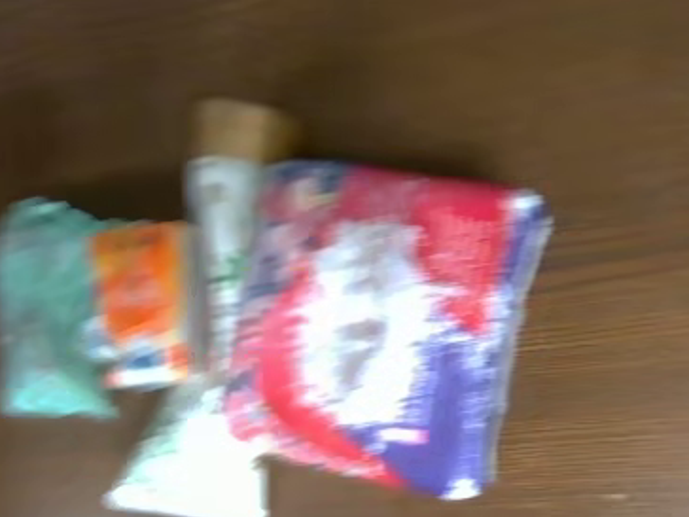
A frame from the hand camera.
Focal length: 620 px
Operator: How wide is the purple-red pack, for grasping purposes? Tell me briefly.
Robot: 12.0 centimetres wide.
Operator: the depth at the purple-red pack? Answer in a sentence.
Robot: Its depth is about 25.2 centimetres.
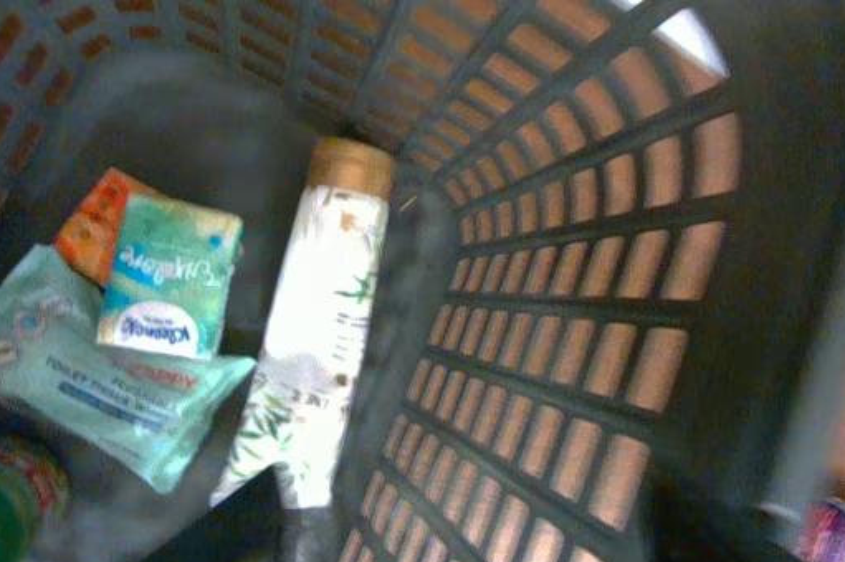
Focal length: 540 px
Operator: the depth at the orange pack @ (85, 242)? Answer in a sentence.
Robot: Its depth is about 26.3 centimetres.
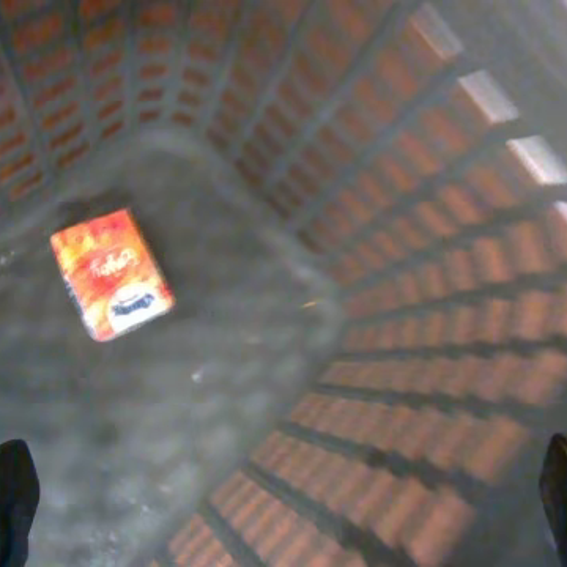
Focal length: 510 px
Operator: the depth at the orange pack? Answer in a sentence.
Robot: Its depth is about 36.2 centimetres.
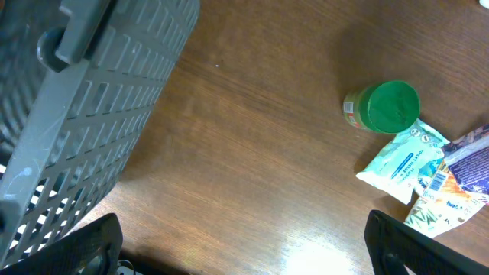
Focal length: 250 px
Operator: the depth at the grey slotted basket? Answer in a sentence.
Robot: Its depth is about 17.5 centimetres.
